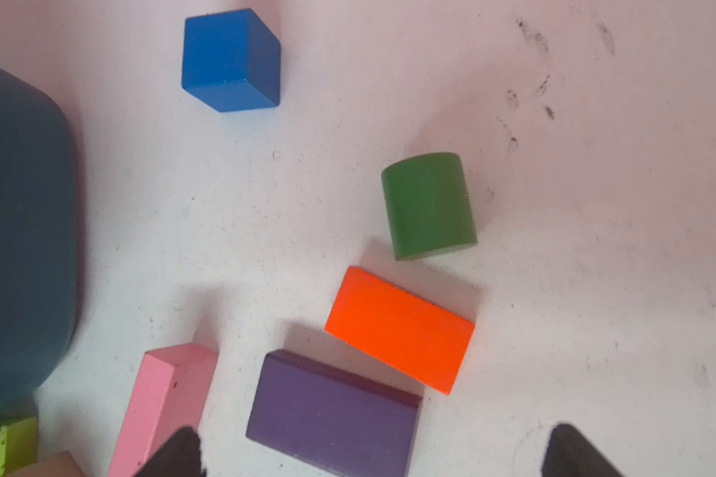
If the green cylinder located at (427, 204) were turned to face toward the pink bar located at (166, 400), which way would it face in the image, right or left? left
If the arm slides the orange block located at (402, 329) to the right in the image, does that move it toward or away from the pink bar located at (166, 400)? away from
